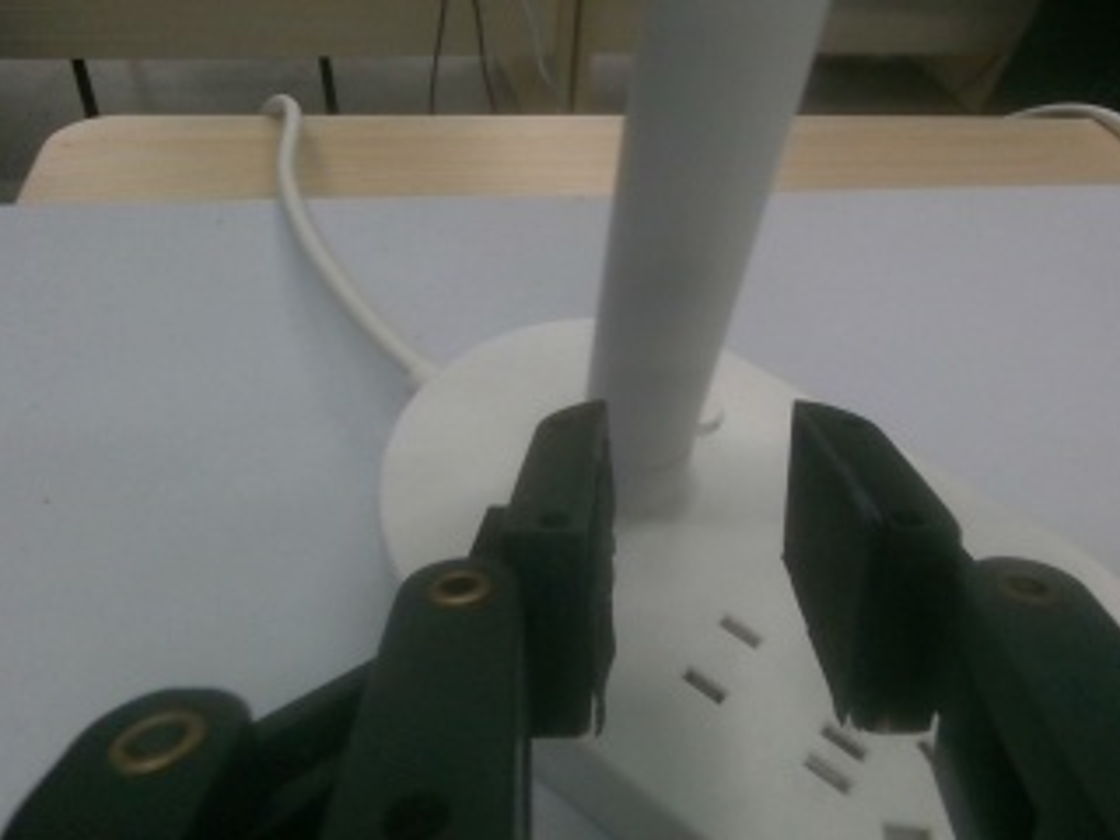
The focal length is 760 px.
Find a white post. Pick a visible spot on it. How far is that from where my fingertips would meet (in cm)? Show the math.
Where the fingertips would meet: pixel (695, 463), depth ≈ 11.2 cm
White post: pixel (726, 50), depth ≈ 8.7 cm
Ahead = object depth - fingertip depth = 8.7 - 11.2 = -2.5 cm
Right of the fingertips ≈ 0.1 cm
Down from the fingertips ≈ -4.9 cm
Straight-line distance = √(ahead² + right² + down²) = √((-2.5)² + 0.1² + (-4.9)²) = 5.5 cm
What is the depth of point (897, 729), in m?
0.08
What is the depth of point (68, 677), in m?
0.15
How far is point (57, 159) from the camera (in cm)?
29.7
